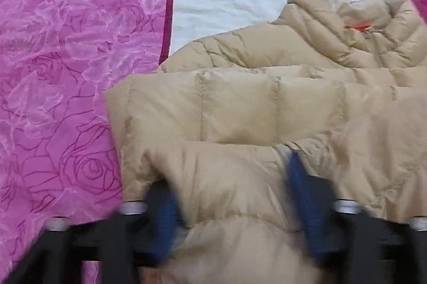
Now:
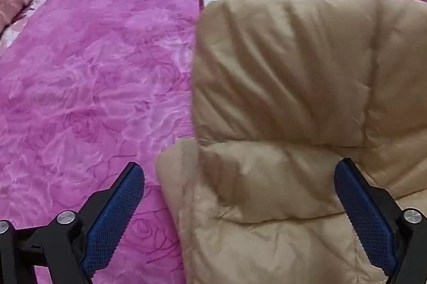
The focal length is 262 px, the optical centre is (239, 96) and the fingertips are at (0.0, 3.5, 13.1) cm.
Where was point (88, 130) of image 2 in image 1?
[51, 72]
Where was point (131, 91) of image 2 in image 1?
[96, 33]
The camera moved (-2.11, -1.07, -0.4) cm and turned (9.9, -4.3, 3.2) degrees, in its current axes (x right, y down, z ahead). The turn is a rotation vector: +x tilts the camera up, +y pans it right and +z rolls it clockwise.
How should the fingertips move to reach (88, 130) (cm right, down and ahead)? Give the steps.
In image 1: (51, 72)
Lens distortion: too large to triangulate
Estimated depth ≈ 24.4 cm
Right of the camera ≈ -16.1 cm
Down from the camera ≈ 3.6 cm
From the fingertips = (right, down, depth) - fingertips = (-16.1, 3.6, 24.4) - (0.0, 3.5, 13.1) = (-16.1, 0.1, 11.3) cm
Between the fingers? no
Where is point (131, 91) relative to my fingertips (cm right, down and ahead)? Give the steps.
In image 1: (96, 33)
Lens distortion: too large to triangulate
Estimated depth ≈ 27.9 cm
Right of the camera ≈ -12.1 cm
Down from the camera ≈ -0.5 cm
From the fingertips = (right, down, depth) - fingertips = (-12.1, -0.5, 27.9) - (0.0, 3.5, 13.1) = (-12.1, -4.0, 14.8) cm
Between the fingers? no
